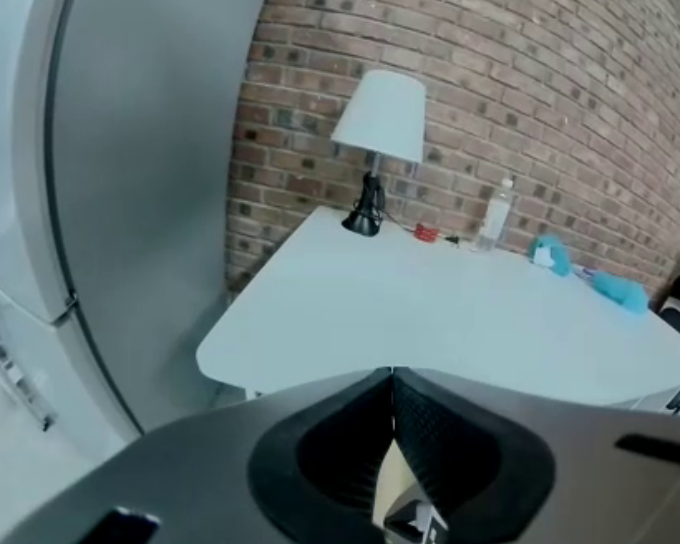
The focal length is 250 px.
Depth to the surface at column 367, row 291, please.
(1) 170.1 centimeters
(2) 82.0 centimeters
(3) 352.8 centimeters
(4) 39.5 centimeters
(4) 39.5 centimeters
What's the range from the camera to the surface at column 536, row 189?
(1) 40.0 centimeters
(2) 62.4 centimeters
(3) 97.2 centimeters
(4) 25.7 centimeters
(2) 62.4 centimeters
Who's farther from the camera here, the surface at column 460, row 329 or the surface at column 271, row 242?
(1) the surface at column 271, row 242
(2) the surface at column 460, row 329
(1) the surface at column 271, row 242
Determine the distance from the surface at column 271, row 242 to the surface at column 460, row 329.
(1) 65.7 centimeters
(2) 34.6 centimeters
(1) 65.7 centimeters
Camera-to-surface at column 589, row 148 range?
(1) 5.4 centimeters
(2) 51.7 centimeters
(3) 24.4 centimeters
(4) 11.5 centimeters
(2) 51.7 centimeters
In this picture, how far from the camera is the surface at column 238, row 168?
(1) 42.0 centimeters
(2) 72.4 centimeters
(2) 72.4 centimeters
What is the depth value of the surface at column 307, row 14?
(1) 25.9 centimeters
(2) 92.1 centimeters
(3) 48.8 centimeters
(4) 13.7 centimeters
(3) 48.8 centimeters
